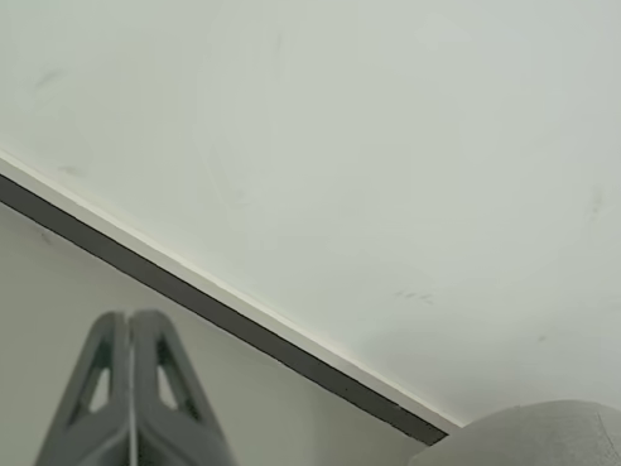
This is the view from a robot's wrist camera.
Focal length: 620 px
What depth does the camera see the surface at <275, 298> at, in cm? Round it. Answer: 92 cm.
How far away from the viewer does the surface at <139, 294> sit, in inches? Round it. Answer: 34 in.
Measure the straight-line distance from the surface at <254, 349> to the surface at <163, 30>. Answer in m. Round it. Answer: 0.49 m.
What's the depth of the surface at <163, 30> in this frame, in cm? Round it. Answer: 70 cm.
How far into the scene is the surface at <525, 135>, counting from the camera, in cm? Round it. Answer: 82 cm.
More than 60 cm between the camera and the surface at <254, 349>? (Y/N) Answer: Y.
